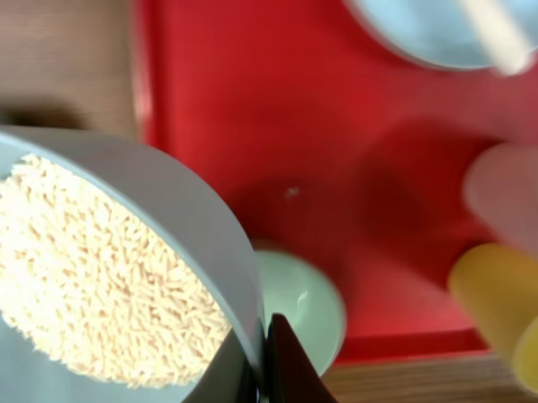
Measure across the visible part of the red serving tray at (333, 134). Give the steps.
Actual span ≈ 23.4 cm
Edge pixels: (379, 44), (379, 359)
Span in the image = 359 − 44 = 315 px
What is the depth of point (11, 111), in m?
0.22
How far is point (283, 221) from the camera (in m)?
0.26
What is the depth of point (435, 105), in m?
0.24
